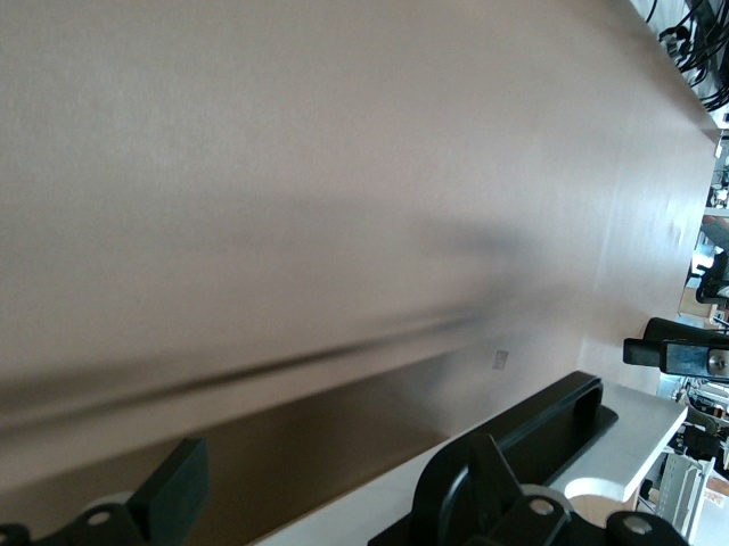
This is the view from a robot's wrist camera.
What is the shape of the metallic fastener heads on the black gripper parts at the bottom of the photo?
Round
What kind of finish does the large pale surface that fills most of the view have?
Smooth with a soft sheen
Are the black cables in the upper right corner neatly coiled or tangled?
The black cables are tangled.
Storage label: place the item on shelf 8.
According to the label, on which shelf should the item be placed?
Shelf 8
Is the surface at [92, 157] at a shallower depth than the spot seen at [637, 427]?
Yes.
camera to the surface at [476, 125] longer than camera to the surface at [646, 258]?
No.
